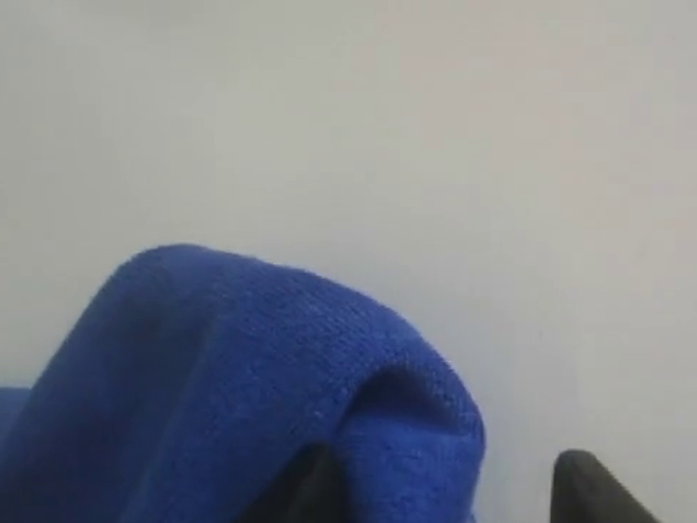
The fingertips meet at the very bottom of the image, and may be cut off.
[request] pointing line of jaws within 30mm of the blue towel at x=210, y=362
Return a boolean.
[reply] False
